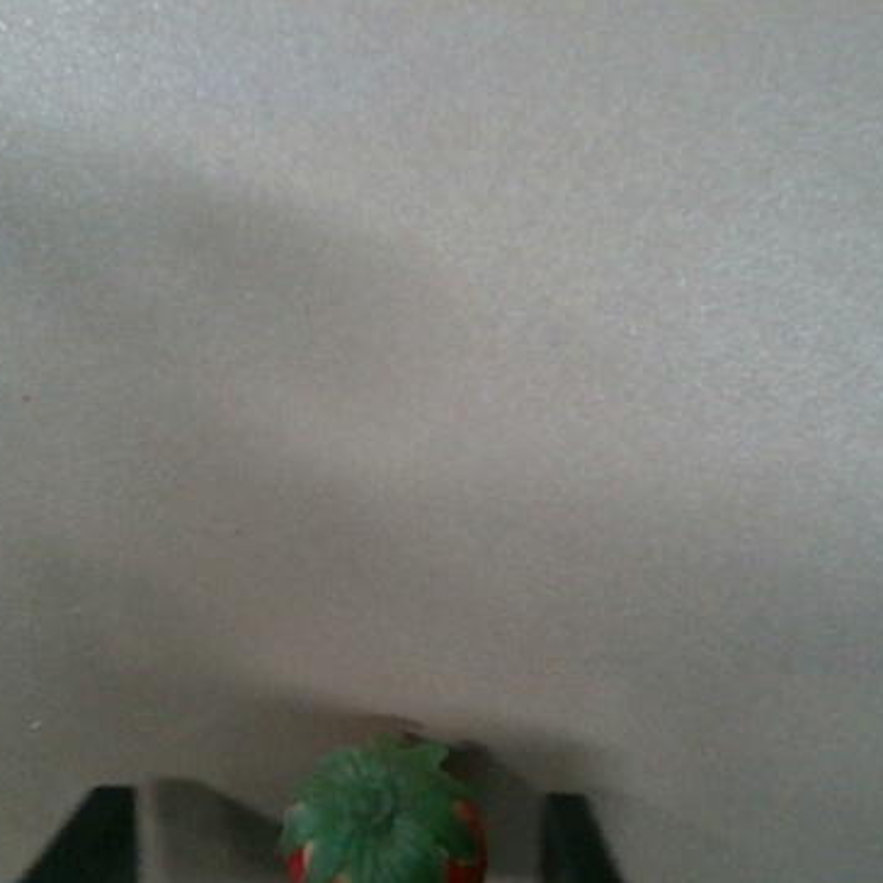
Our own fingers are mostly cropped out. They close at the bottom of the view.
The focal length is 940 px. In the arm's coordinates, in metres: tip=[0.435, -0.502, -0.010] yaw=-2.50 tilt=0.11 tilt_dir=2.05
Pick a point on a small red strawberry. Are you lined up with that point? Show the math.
Small red strawberry: at (382, 828)
Spot straight below the gripper: (339, 865)
Error right in the picture ≈ 0.009 m
Error up in the picture ≈ 0.021 m
Picture right, in the arm's axes = (cos(yaw), sin(yaw)) = (cos(-2.50), sin(-2.50)) = (-0.801, -0.598)
Picture up, in the arm's axes = (-sin(yaw), cos(yaw)) = (0.598, -0.801)
Move = error right * picture right + error up * picture up = 0.009 * (-0.801, -0.598) + 0.021 * (0.598, -0.801) = (0.005, -0.022) m
New position = tip + move = (0.435, -0.502) + (0.005, -0.022) = (0.440, -0.524) m
Length of the move = sqrt(0.005^2 + (-0.022)^2) = 0.023 m
Lined up (within 0.02 m)? 0.023 >= 0.02, so no
